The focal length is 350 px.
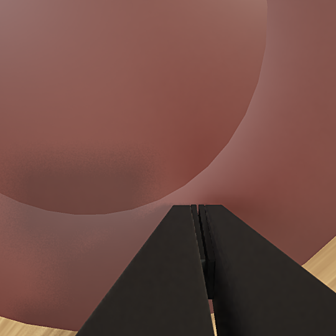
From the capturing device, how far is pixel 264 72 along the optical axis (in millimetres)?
126

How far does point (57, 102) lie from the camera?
0.445 ft

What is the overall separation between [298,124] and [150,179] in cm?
6.1

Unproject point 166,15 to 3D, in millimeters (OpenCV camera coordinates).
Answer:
(-1, -54, 122)

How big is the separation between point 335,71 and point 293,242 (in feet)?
0.21

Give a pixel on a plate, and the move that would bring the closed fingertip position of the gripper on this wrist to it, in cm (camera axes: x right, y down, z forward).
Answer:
[152, 134], offset (-1.7, -3.2, 1.0)

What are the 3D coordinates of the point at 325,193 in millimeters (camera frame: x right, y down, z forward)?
(59, 10, 130)

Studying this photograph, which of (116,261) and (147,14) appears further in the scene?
(116,261)

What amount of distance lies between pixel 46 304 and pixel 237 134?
0.371 feet

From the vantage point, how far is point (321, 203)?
0.430 feet

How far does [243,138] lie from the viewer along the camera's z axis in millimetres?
134

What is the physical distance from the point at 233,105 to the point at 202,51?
0.02 meters

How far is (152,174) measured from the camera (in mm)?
143

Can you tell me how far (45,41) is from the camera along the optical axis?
5.04 inches

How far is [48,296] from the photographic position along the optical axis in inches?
6.16

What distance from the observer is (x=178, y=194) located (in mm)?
145

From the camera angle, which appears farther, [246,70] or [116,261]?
[116,261]
